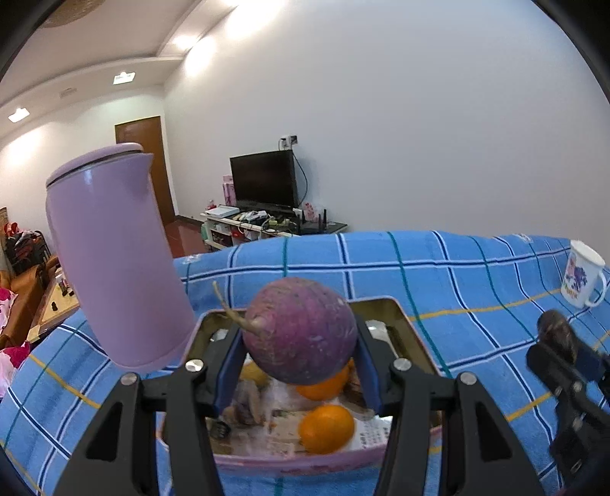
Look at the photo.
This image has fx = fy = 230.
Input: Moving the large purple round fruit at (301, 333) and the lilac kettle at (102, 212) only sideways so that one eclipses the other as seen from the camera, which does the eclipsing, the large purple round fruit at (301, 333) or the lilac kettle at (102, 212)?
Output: The large purple round fruit
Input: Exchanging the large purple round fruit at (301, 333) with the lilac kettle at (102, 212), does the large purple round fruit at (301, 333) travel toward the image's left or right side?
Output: Left
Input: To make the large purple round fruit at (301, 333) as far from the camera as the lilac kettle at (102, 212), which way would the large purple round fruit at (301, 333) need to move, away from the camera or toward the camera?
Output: Away from the camera
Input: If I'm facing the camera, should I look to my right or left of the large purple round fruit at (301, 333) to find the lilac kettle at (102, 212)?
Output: Right
